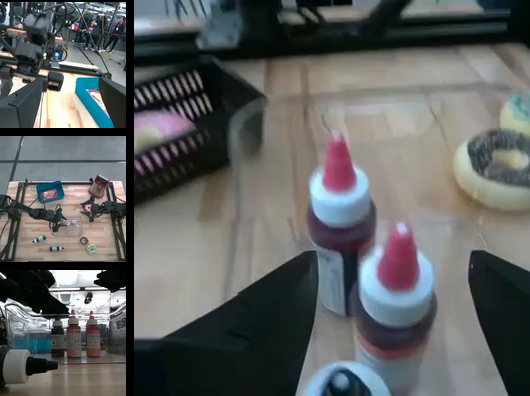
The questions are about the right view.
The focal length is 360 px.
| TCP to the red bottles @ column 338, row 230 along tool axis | 0.05m |
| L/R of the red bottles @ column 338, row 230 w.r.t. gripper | left |
